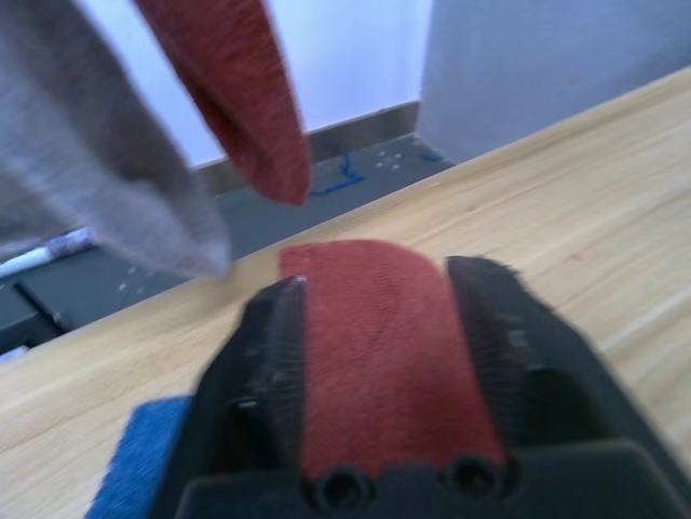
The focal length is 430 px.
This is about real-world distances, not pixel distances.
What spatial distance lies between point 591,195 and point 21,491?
0.240m

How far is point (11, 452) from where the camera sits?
130 millimetres

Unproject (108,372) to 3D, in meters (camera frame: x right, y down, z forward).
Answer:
(-0.085, 0.040, 0.146)

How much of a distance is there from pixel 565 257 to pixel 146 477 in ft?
0.540

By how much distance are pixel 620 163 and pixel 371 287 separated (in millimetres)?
151

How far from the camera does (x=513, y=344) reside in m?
0.072

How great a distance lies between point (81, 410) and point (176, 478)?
0.102 metres

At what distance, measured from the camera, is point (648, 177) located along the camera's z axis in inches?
8.17

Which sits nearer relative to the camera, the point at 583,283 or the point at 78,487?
the point at 78,487

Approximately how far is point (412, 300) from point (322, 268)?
0.034m

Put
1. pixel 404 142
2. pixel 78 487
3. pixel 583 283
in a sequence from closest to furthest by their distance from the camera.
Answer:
1. pixel 78 487
2. pixel 583 283
3. pixel 404 142

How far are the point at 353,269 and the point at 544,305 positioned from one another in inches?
3.21

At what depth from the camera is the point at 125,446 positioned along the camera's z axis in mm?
100

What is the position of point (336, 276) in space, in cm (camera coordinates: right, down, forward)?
(-0.7, 0.8, 15.0)

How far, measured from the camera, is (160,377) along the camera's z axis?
0.145 metres

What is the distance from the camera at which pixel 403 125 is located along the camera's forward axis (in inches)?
47.29

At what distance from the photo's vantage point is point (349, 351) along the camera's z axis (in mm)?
128

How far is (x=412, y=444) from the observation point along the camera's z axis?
0.352ft

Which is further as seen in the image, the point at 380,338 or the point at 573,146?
the point at 573,146

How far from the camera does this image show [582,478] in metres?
0.054

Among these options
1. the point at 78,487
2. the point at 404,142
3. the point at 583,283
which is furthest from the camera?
the point at 404,142

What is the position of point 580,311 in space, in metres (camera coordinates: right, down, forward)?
(0.084, 0.022, 0.164)

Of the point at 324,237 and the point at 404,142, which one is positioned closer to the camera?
the point at 324,237
